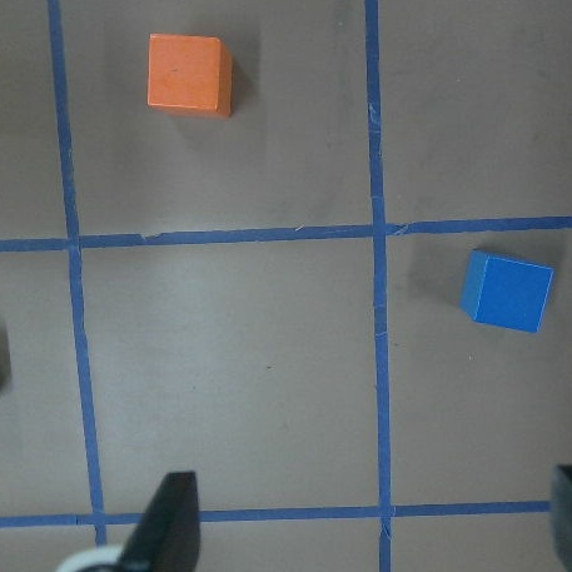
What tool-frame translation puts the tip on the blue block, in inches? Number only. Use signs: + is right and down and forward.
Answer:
[+4.6, -0.6, +10.3]
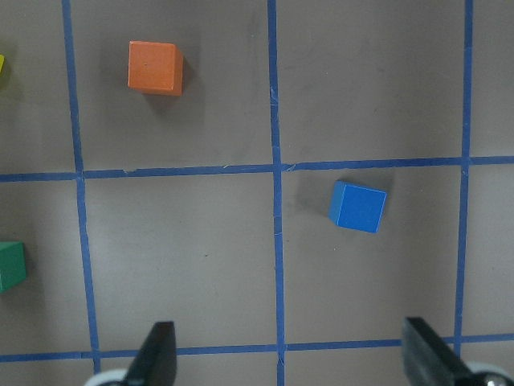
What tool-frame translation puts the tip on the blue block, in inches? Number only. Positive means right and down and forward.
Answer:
[+3.9, -0.6, +10.5]
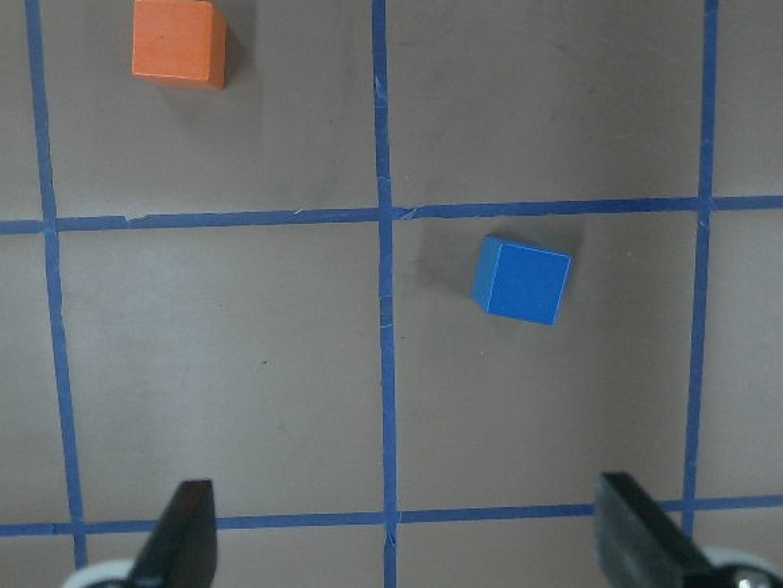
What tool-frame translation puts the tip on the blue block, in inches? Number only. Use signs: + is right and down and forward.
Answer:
[+3.9, -0.7, +10.3]
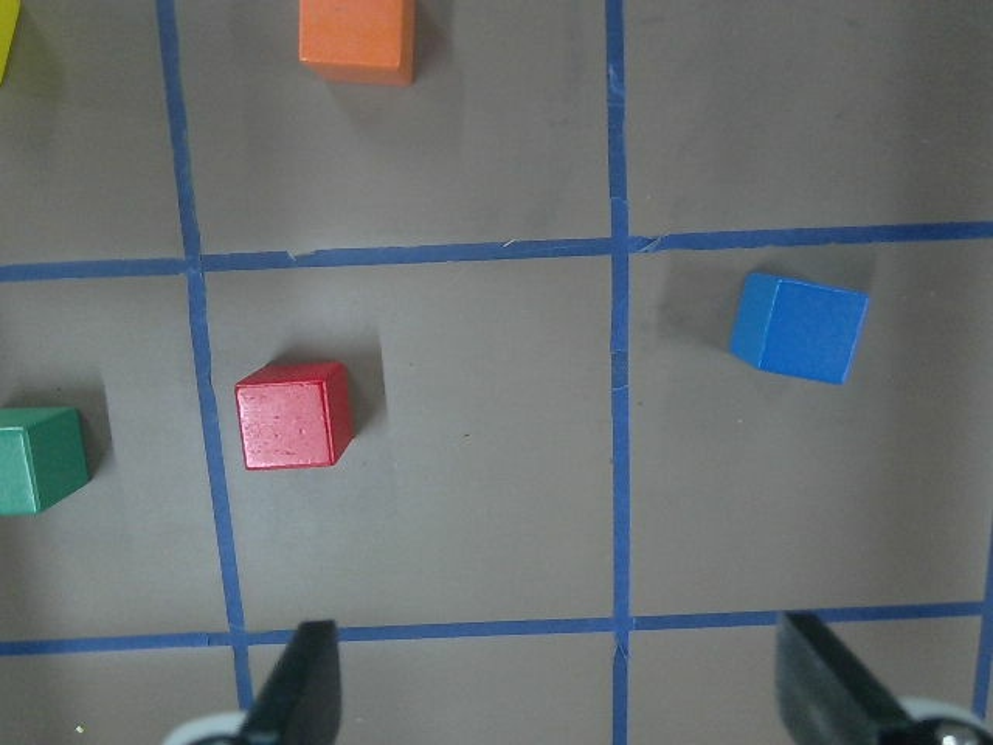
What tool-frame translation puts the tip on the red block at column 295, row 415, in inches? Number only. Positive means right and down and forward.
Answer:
[-4.7, -0.4, +8.8]
